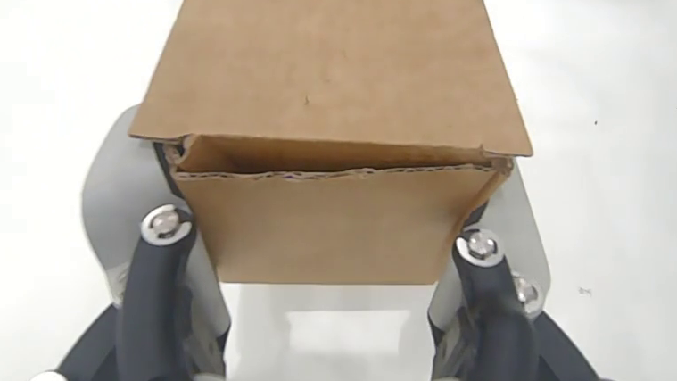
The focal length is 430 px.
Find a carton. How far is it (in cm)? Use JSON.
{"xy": [332, 63], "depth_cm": 10.0}
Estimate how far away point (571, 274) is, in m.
0.200
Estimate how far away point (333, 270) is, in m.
0.128
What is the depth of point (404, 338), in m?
0.193
